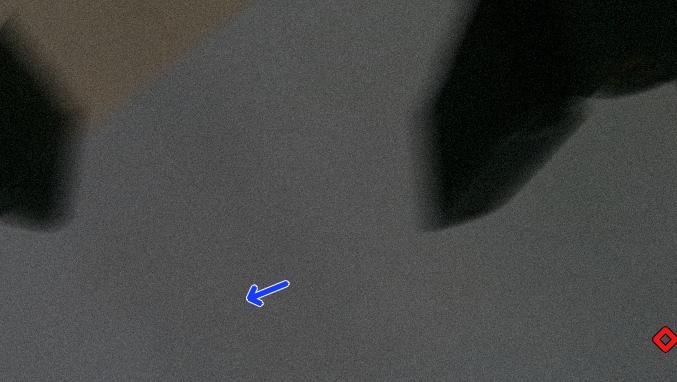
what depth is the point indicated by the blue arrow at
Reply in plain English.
Looks like 12.1 inches.

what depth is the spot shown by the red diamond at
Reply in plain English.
It's 12.2 inches away.

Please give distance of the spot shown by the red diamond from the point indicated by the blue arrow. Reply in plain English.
They're about 8.9 inches apart.

